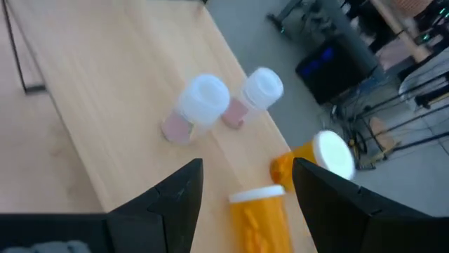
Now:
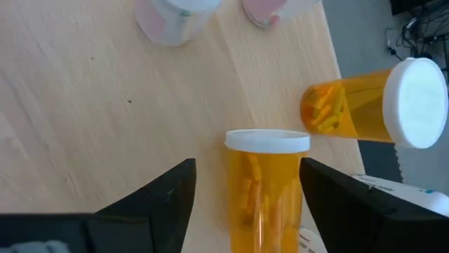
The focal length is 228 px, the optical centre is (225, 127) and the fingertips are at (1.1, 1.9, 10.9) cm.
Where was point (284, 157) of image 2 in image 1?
[270, 199]
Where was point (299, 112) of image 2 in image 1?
[270, 177]
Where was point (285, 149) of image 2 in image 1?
[270, 192]
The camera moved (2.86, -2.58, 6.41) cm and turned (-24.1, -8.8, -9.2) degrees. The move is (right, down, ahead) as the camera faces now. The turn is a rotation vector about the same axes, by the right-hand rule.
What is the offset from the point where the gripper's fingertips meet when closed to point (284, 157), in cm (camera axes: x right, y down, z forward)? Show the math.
In image 1: (270, 199)
Lens distortion: small
Corrected for the turn = (270, 199) rotated by (24.1, 8.8, 9.2) degrees = (301, 111)
Shift in y = 111 - 157 = -46 px
Pixels from centre = 111 - 127 = -16 px
Depth = (focal length × move down - pixels from centre × move ahead) / shift = (228 × (-2.58) - (-16) × 6.41) / (-46) = (-588.24 - (-102.56)) / (-46) = -485.68 / (-46) = 10.6 cm
Right of the camera = (x - centre x) × depth / focal length = (284 - 225) × 10.6 / 228 = 2.7 cm
Down from the camera = (y - centre y) × depth / focal length = (157 - 127) × 10.6 / 228 = 1.4 cm
From the fingertips = (right, down, depth) - fingertips = (2.7, 1.4, 10.6) - (1.1, 1.9, 10.9) = (1.6, -0.5, -0.3) cm
Between the fingers? yes
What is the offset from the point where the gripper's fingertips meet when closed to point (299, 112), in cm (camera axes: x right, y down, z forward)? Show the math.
In image 1: (270, 177)
Lens distortion: small
Corrected for the turn = (270, 177) rotated by (24.1, 8.8, 9.2) degrees = (306, 90)
Shift in y = 90 - 112 = -22 px
Pixels from centre = 90 - 127 = -37 px
Depth = (focal length × move down - pixels from centre × move ahead) / shift = (228 × (-2.58) - (-37) × 6.41) / (-22) = (-588.24 - (-237.17)) / (-22) = -351.07 / (-22) = 16.0 cm
Right of the camera = (x - centre x) × depth / focal length = (299 - 225) × 16.0 / 228 = 5.2 cm
Down from the camera = (y - centre y) × depth / focal length = (112 - 127) × 16.0 / 228 = -1.1 cm
From the fingertips = (right, down, depth) - fingertips = (5.2, -1.1, 16.0) - (1.1, 1.9, 10.9) = (4.1, -3.0, 5.1) cm
Between the fingers? no
